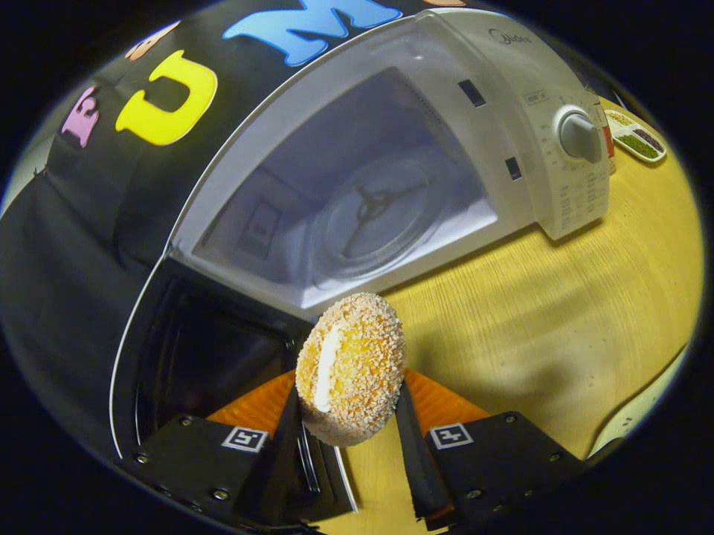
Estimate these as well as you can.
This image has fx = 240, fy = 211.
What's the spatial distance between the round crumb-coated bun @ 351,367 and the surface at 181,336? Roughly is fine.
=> It comes to 18 cm.
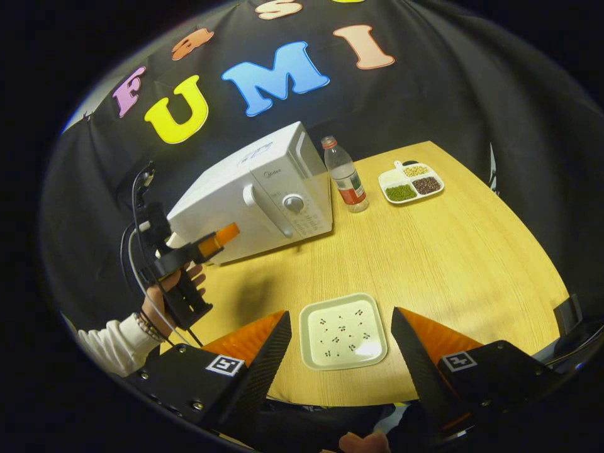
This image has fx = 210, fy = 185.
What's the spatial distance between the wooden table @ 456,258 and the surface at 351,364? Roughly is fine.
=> It comes to 28 cm.
